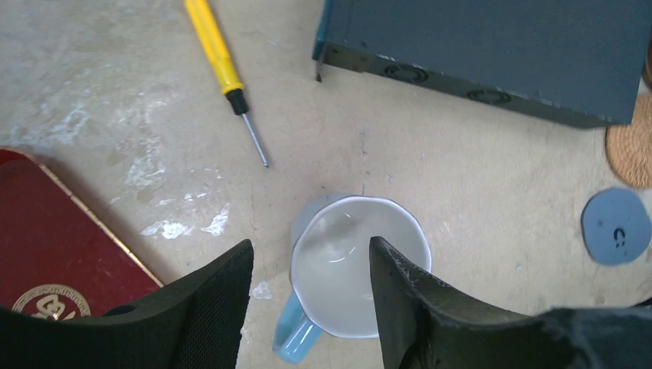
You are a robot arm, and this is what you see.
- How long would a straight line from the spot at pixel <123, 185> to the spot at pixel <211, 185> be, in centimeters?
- Best guess: 6.9cm.
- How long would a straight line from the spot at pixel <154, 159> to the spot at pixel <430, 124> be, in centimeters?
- Best guess: 24.3cm.
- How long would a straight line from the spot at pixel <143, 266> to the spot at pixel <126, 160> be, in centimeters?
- Best guess: 8.6cm.
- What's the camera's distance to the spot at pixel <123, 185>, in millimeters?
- I'd estimate 264mm.
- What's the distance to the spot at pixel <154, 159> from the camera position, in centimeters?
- 26.7cm, roughly.
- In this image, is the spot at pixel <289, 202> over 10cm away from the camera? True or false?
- true
